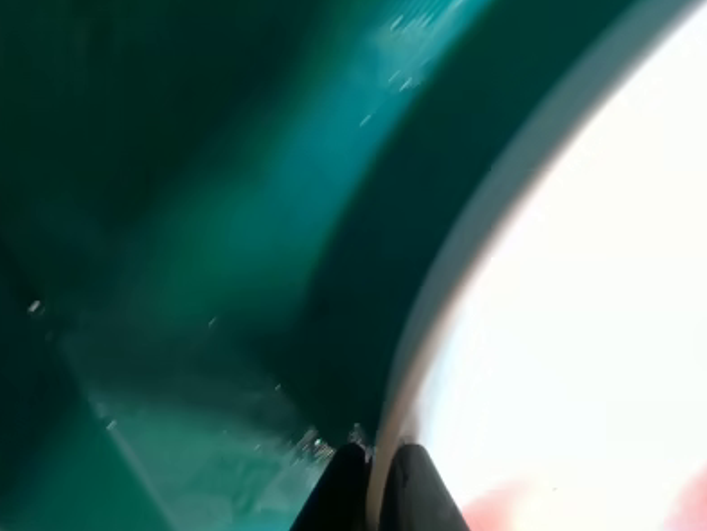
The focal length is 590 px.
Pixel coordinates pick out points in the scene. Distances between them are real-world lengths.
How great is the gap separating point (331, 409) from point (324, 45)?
0.055 m

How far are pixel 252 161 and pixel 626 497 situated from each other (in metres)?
0.113

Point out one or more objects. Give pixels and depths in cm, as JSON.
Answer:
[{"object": "tray", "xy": [72, 211], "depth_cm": 6.6}, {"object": "plate", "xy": [664, 265], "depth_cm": 9.3}]

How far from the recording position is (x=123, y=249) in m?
0.070

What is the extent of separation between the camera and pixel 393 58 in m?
0.064

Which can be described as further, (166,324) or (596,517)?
(596,517)

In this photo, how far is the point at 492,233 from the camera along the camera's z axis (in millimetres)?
82

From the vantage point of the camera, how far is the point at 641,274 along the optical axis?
9.3 centimetres

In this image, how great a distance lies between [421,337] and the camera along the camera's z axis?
8.9cm

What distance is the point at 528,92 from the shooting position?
0.234 ft

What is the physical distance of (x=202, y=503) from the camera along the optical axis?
0.327ft

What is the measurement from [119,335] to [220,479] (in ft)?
0.112

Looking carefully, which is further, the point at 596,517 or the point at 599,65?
the point at 596,517

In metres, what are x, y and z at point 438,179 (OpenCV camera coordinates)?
(0.011, -0.011, 0.075)

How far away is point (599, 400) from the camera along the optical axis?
0.109m

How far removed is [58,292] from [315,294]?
0.103 ft

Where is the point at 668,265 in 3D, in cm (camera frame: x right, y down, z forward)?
(5.1, 0.0, 9.3)
